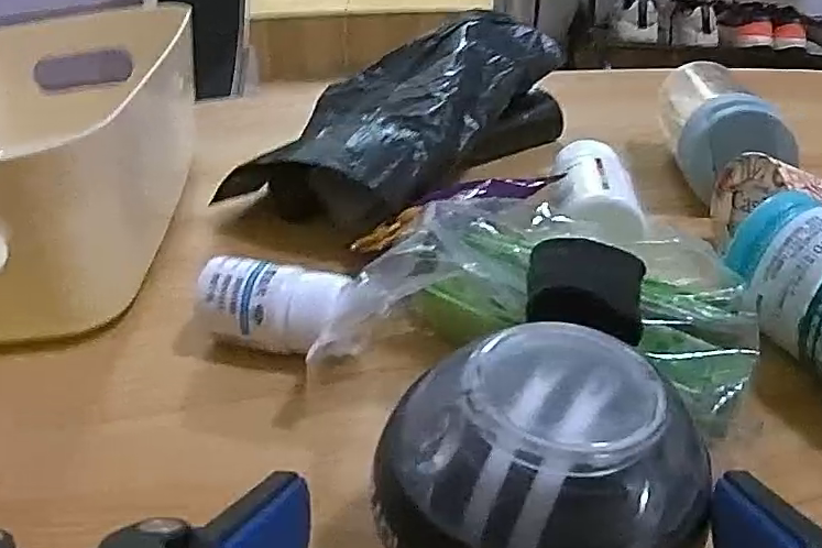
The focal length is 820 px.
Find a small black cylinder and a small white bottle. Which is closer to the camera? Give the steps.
Small black cylinder: at (585, 282), depth ≈ 19.1 cm
Small white bottle: at (266, 304), depth ≈ 23.2 cm
Comparison: 19.1 < 23.2
Answer: small black cylinder
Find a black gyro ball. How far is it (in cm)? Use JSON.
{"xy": [541, 491], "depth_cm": 13.1}
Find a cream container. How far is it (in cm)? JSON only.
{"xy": [8, 172], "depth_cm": 20.7}
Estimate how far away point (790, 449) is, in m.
0.217
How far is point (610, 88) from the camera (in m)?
0.470
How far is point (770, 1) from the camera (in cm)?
201.3
